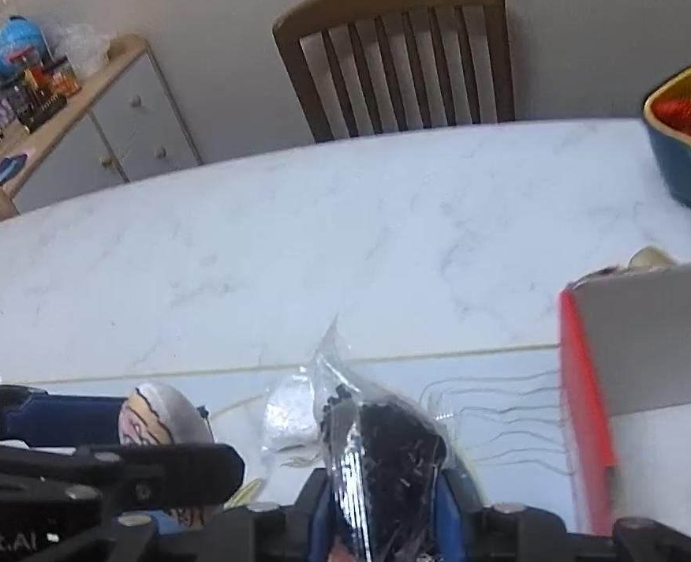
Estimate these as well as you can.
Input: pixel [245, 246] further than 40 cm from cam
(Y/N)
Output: Y
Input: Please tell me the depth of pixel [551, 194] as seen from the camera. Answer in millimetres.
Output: 476 mm
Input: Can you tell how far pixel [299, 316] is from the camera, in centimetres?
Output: 45.0 cm
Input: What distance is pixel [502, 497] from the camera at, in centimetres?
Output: 29.8 cm
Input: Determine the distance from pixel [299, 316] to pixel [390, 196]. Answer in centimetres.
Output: 15.3 cm
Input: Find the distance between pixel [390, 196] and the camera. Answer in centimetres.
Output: 53.3 cm
